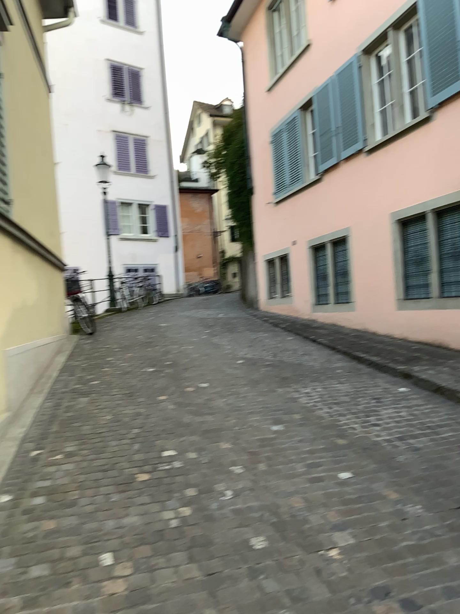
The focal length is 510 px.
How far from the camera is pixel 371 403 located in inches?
184

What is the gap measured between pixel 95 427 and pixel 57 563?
1.80 m

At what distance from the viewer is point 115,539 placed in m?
2.55

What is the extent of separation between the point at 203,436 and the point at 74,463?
0.97m

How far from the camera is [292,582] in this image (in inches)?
87.2

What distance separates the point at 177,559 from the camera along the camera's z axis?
2389 mm

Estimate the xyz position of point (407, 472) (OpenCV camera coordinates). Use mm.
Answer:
(1115, 1056, 3244)

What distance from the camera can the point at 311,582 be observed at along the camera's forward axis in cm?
221

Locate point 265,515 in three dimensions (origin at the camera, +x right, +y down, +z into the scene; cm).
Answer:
(19, 113, 276)

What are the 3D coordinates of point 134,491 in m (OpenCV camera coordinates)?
(-0.57, 1.10, 3.04)

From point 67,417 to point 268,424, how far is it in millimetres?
1695

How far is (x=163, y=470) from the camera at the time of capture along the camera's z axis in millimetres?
3338

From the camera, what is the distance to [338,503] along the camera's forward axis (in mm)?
2869

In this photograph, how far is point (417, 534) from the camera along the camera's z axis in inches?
101

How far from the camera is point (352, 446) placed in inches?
144
